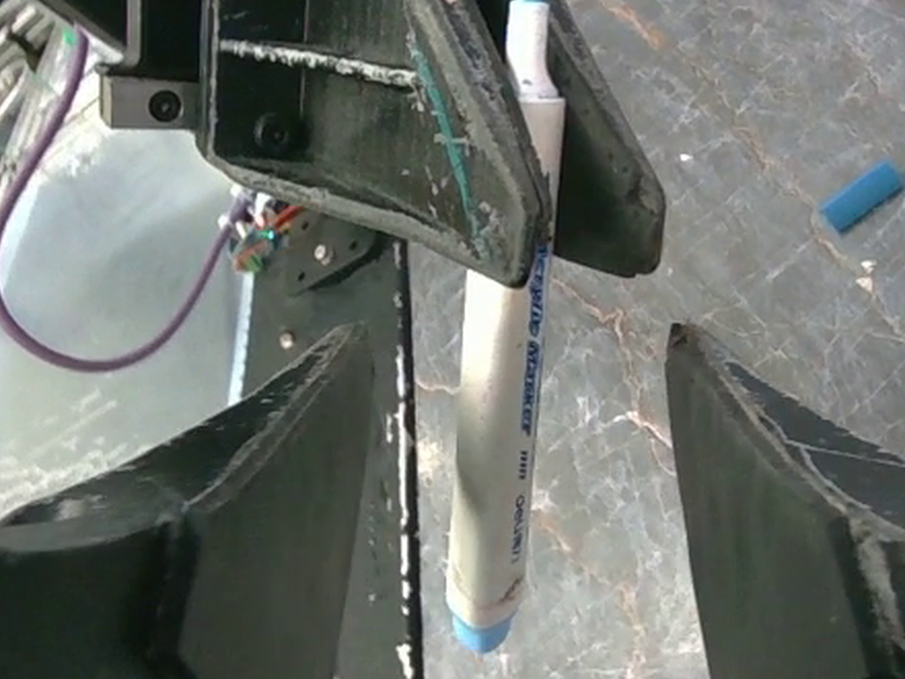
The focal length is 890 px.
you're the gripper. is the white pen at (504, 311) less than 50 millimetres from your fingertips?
Yep.

